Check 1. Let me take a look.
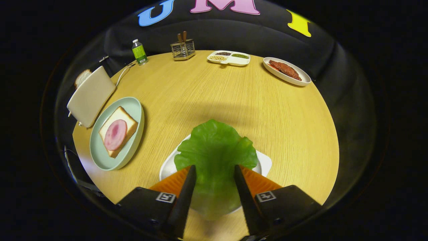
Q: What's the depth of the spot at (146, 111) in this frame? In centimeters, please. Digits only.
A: 22.1
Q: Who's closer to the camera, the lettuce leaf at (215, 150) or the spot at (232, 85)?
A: lettuce leaf at (215, 150)
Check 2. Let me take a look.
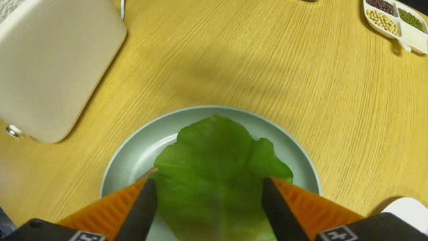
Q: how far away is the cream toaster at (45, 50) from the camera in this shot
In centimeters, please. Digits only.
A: 17.0
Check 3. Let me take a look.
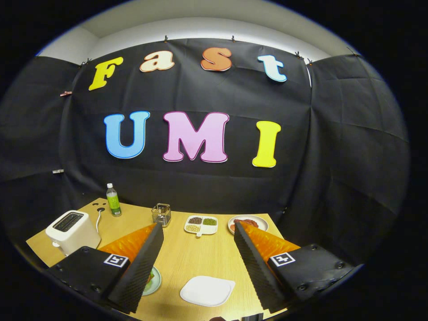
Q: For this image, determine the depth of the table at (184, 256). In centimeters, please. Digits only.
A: 42.2
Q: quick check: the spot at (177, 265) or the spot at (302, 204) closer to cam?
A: spot at (177, 265)
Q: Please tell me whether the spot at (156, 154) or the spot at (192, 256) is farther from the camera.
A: spot at (156, 154)
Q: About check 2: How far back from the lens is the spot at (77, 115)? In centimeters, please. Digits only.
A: 24.4
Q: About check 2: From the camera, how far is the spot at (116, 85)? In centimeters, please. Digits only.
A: 27.4
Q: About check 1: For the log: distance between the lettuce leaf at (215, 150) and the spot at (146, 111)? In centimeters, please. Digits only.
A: 19.6
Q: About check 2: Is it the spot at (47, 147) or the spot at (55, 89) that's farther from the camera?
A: spot at (47, 147)
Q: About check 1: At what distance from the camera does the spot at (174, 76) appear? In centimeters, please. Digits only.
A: 30.1
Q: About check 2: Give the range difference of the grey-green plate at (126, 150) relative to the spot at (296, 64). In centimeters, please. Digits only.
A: -6.3
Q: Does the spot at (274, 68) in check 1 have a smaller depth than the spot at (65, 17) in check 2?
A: No.
